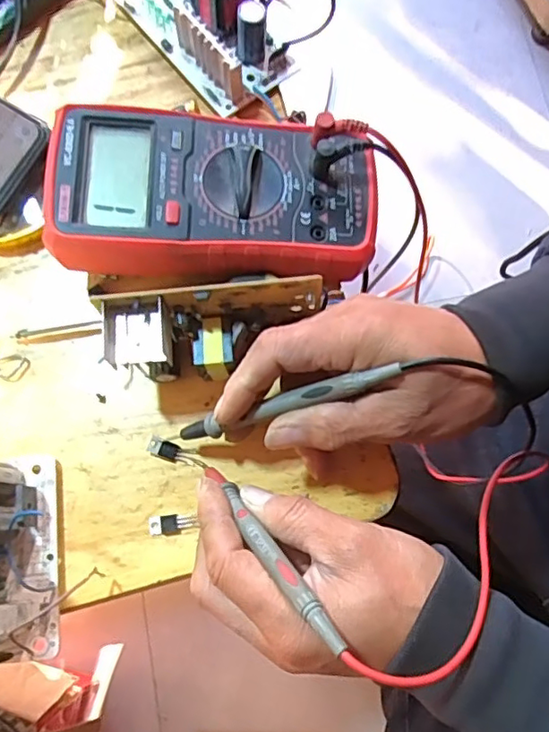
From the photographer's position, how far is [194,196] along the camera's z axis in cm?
33.0

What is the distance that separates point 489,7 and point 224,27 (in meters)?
0.88

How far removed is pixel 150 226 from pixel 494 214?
797 millimetres

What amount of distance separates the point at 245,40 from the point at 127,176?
0.13 meters

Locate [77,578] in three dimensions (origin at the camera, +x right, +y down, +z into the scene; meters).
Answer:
(-0.111, 0.120, 0.327)

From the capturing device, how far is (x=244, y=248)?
0.33 m

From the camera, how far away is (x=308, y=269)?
1.108 feet

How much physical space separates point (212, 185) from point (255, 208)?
1.10 inches

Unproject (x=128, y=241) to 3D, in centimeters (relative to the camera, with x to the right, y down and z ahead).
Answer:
(-7.8, -6.6, 31.9)

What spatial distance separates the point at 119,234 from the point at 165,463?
129 mm

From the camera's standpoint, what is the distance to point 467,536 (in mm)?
567

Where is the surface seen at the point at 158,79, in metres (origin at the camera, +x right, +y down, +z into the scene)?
(-0.077, -0.189, 0.403)

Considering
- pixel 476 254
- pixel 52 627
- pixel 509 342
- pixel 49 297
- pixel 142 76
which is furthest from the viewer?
pixel 476 254

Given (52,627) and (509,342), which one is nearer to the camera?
(509,342)

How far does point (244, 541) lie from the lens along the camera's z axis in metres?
0.28

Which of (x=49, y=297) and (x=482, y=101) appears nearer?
(x=49, y=297)

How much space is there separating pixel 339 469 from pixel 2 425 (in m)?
0.20

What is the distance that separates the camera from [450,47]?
3.424 feet

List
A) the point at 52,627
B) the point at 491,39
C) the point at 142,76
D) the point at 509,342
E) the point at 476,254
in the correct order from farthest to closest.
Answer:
the point at 491,39
the point at 476,254
the point at 142,76
the point at 52,627
the point at 509,342

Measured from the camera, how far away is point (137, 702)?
797 mm

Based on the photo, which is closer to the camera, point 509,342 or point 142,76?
point 509,342

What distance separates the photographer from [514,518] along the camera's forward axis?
51.6 cm

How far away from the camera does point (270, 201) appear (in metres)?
0.33
